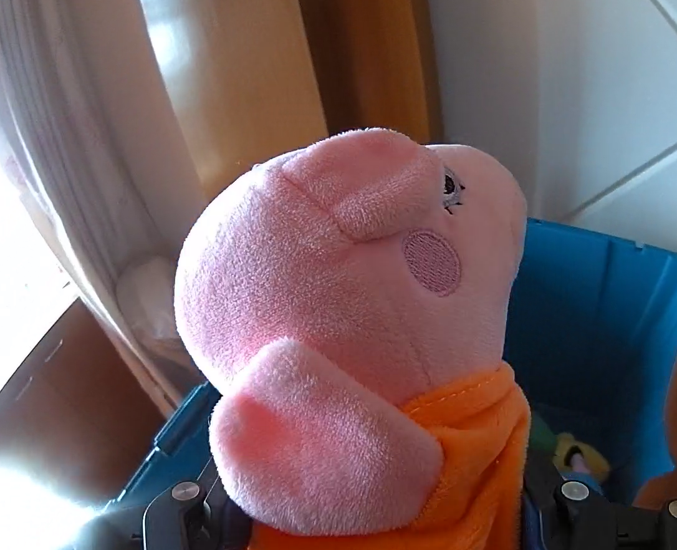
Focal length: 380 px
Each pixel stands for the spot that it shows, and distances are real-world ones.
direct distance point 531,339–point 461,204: 16.4 inches
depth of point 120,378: 46.9 inches
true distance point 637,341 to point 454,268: 16.8 inches
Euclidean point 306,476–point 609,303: 16.6 inches
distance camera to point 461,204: 3.8 inches
